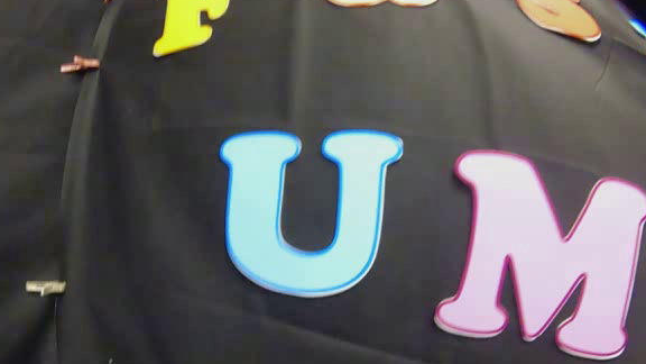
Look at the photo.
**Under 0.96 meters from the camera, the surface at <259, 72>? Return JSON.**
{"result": true}

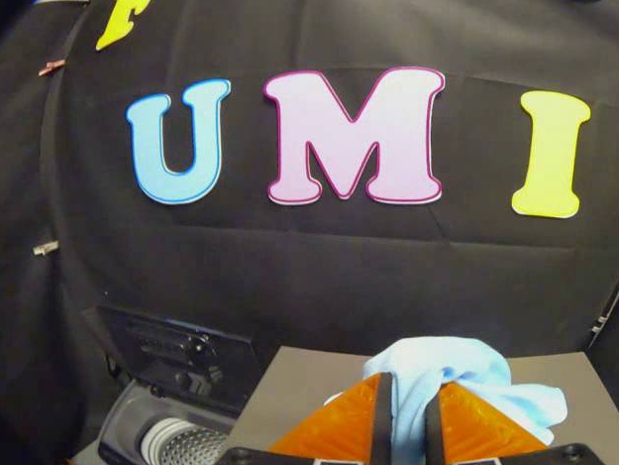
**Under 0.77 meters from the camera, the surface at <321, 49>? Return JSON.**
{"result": true}

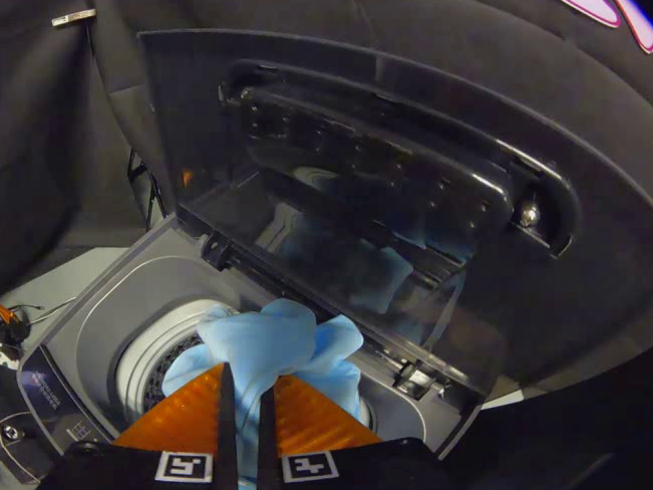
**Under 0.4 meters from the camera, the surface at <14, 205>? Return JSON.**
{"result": false}

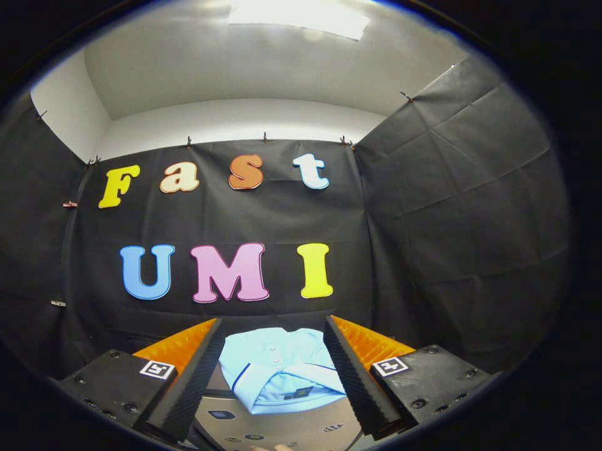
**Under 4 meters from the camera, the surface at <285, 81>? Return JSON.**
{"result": true}

